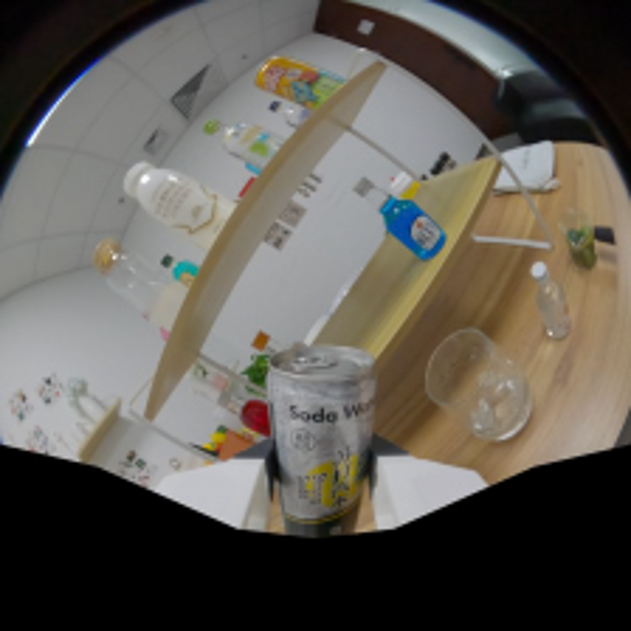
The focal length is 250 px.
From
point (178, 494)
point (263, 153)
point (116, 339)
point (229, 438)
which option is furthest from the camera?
point (116, 339)

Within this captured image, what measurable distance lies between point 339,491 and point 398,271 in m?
0.24

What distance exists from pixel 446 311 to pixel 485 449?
25.5cm

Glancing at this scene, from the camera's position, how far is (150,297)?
7.87 inches

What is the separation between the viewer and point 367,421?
95 millimetres

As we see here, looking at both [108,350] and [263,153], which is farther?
[108,350]

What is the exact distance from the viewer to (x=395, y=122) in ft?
5.46

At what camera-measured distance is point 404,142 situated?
5.676 ft

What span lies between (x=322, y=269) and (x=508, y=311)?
1805 mm

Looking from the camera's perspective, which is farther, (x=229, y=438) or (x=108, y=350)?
(x=108, y=350)

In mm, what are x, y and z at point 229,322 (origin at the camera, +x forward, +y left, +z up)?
(2062, 751, -46)

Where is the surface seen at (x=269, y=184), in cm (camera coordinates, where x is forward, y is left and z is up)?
(16.9, 3.6, 10.3)

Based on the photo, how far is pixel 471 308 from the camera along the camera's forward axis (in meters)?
0.33

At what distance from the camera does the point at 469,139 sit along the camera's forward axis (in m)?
1.71

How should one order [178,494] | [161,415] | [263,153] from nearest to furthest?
[178,494] < [263,153] < [161,415]

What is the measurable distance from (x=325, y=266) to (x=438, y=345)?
1709 mm

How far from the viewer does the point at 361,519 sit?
0.27 m

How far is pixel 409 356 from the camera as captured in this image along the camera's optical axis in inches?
16.46

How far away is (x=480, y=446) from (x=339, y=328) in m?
0.25

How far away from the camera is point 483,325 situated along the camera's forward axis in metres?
0.30

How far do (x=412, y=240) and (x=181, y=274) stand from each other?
287mm

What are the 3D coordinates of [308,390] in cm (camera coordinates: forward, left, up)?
(8.7, 0.3, -2.6)

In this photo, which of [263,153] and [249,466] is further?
[263,153]
